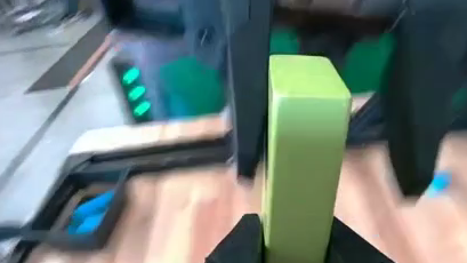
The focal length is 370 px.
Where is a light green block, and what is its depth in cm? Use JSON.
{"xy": [308, 90], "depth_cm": 7.1}
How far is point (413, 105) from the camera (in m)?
0.112
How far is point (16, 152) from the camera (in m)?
2.645
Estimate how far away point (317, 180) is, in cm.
7.6
